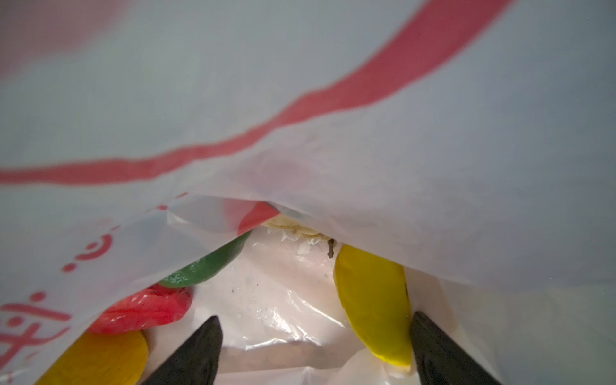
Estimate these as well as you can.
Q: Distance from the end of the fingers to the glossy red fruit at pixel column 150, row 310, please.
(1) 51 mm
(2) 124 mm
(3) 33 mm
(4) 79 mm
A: (2)
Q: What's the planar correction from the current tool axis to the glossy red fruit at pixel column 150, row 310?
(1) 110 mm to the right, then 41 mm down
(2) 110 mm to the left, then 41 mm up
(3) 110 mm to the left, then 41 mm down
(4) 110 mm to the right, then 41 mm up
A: (3)
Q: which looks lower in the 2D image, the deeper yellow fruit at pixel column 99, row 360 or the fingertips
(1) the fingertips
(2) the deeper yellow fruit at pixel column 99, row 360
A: (2)
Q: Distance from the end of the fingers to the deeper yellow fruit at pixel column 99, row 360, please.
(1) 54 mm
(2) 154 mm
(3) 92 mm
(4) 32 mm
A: (2)
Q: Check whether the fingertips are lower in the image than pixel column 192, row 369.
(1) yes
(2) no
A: (2)
